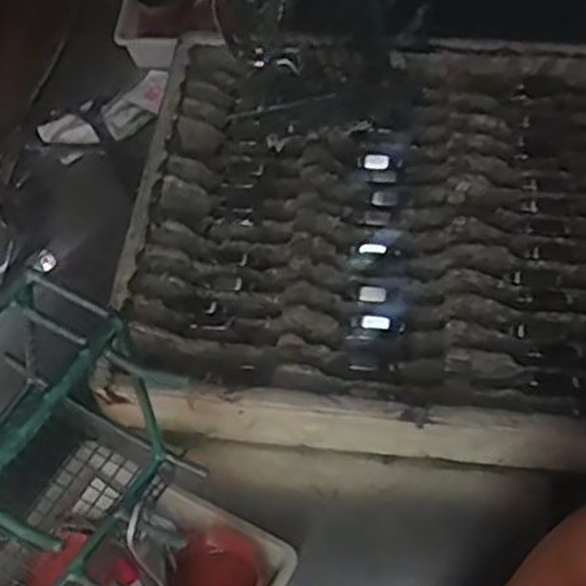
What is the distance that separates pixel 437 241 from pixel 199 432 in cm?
32.8

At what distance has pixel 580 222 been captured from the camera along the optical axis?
0.905 m

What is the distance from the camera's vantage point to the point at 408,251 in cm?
88.7

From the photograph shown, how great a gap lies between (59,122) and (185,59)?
0.182 metres

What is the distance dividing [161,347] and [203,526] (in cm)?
19.8

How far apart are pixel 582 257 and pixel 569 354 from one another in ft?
0.419

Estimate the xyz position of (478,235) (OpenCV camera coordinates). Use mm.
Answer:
(194, -56, 874)

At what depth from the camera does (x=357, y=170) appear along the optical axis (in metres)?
0.959

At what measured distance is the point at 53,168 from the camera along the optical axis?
3.359 feet

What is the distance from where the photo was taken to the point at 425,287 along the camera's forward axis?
2.814 ft

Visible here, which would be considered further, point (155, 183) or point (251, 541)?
point (155, 183)

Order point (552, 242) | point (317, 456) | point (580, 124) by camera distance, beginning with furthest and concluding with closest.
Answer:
point (580, 124), point (552, 242), point (317, 456)

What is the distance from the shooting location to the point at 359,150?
97.3 centimetres

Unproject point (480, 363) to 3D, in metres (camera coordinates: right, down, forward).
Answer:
(0.180, 0.070, 0.784)

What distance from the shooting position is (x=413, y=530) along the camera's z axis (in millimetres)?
749

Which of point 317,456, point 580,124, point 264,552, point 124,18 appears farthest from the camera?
point 124,18

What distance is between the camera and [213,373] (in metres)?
0.792

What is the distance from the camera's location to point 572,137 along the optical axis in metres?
0.982

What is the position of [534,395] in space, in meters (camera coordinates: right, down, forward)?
(0.228, 0.099, 0.768)

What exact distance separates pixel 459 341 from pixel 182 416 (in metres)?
0.281

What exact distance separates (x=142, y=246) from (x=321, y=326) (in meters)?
0.212

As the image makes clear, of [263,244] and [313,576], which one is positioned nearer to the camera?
[313,576]
